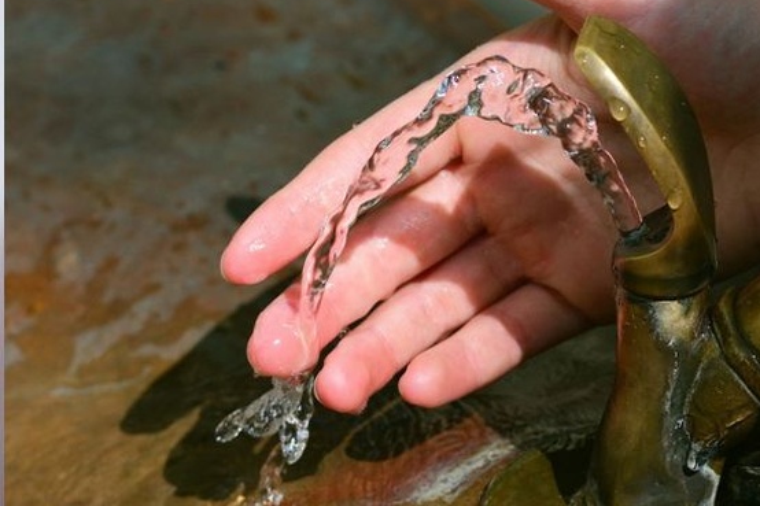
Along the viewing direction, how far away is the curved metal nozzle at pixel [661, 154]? Roughly 55.9 centimeters.
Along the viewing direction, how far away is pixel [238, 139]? Roughly 75.8 centimeters.
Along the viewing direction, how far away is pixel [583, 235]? Roughly 70.6 centimeters.
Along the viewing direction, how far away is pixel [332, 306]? Roughly 67.5 centimeters.
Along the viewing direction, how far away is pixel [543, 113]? Roughly 64.0 centimeters.
